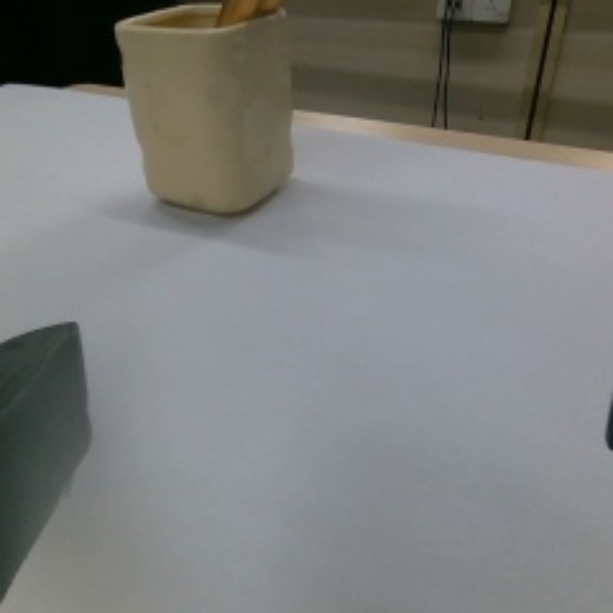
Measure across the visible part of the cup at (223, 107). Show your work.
True size ≈ 9.5 cm
Edge pixels: (135, 117), (292, 100)
Size in pixels = √((292 - 135)² + (117 - 100)²) = 158 px
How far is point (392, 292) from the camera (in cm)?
27.4
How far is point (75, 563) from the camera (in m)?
0.166
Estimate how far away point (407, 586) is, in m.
0.156
